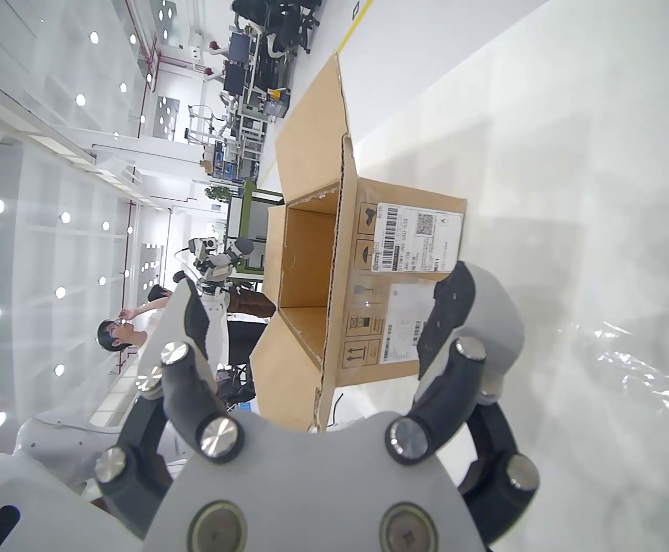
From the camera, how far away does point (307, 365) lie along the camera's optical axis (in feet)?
1.149

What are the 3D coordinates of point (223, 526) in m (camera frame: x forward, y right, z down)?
(0.043, -0.019, 0.049)

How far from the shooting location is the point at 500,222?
264 millimetres

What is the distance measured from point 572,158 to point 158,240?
772.1 cm

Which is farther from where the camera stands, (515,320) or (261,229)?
(261,229)

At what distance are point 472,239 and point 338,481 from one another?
1.032 ft

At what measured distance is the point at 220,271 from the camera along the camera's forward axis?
2.003ft

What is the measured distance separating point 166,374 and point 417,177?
41.6 centimetres

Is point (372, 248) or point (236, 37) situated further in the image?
point (236, 37)

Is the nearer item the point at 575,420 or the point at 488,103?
the point at 575,420

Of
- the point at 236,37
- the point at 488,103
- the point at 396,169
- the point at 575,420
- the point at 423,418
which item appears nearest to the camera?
the point at 423,418

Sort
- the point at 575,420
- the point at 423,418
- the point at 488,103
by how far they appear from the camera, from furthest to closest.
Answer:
the point at 488,103 > the point at 575,420 > the point at 423,418

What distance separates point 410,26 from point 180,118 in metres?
6.507

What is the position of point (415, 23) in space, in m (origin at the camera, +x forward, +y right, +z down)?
(1.360, 0.538, -1.447)

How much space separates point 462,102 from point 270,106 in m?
4.820

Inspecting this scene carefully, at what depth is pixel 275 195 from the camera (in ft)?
6.876

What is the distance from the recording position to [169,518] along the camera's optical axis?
43 millimetres

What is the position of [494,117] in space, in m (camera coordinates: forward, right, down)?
(0.276, 0.201, -0.176)

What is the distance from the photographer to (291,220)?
54.0cm

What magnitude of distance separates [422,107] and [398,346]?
384 mm

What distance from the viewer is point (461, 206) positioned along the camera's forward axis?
0.999 ft

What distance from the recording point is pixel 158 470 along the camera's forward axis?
2.49 inches

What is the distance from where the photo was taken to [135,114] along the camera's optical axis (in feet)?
18.581
